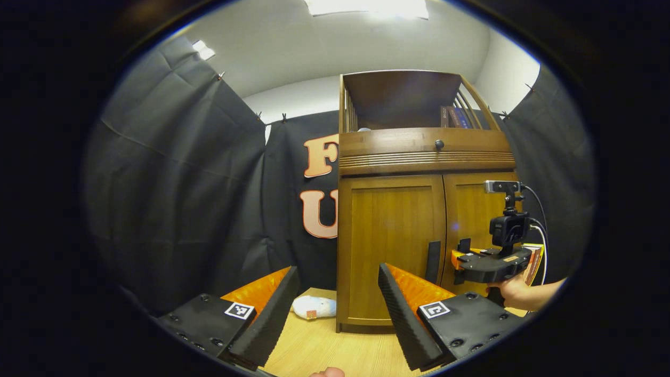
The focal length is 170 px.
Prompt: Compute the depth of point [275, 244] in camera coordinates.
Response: 0.987 meters

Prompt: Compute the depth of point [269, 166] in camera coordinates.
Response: 1.125 meters

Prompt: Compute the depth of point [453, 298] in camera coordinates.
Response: 0.063 meters

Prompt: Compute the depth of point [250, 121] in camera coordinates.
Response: 1.030 meters

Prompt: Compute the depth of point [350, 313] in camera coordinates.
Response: 0.378 meters

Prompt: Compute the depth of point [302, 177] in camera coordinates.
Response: 1.054 meters

